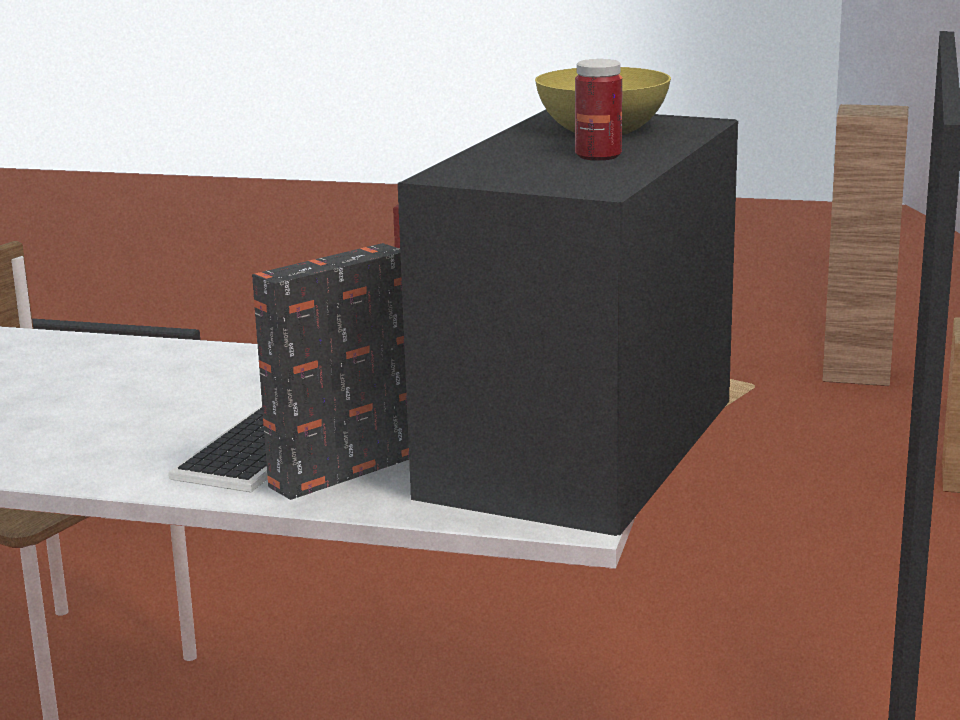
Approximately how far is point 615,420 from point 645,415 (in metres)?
0.101

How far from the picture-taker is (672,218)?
2047 millimetres

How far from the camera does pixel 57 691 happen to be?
10.635ft

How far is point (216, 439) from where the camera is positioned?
2290 millimetres

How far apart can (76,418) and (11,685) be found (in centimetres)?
107.8

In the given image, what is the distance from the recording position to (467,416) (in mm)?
2044

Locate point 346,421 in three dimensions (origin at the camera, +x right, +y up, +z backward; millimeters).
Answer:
(-180, -83, -2158)

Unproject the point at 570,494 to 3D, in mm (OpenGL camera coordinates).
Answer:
(114, -170, -2017)

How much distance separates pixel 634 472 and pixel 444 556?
1777 mm

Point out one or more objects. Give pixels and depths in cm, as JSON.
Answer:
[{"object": "jar", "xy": [598, 109], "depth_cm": 203.3}]

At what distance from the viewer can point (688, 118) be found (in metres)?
2.296

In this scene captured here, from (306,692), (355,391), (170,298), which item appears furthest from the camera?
(170,298)

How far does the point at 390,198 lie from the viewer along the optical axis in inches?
273.06

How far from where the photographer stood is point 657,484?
2.132 meters

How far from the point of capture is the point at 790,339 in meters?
5.116

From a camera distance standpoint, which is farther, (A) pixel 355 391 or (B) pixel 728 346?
(B) pixel 728 346

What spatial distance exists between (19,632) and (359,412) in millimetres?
1632

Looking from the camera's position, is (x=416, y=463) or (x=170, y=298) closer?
(x=416, y=463)
